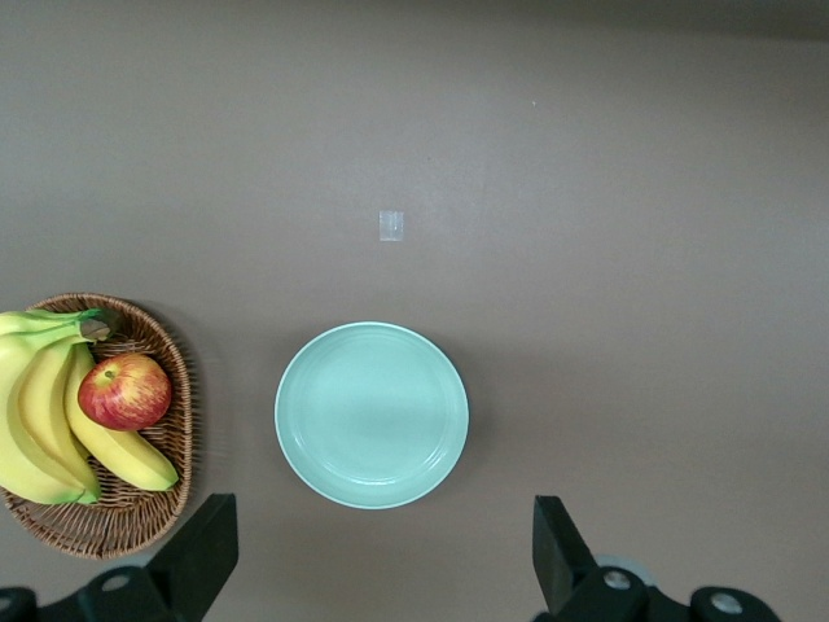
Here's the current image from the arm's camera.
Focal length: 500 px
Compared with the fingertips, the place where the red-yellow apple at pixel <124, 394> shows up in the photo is higher.
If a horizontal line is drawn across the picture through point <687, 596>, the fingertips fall above it.
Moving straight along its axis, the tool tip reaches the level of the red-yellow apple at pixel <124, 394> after 29.6 centimetres.
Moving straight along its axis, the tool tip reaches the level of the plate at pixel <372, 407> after 36.1 centimetres.
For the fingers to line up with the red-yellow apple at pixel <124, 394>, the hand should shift 26.3 centimetres to the left.
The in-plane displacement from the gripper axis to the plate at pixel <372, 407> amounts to 3.9 centimetres to the left and 6.5 centimetres down.
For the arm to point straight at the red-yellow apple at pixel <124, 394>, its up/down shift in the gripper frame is 3.6 centimetres down.
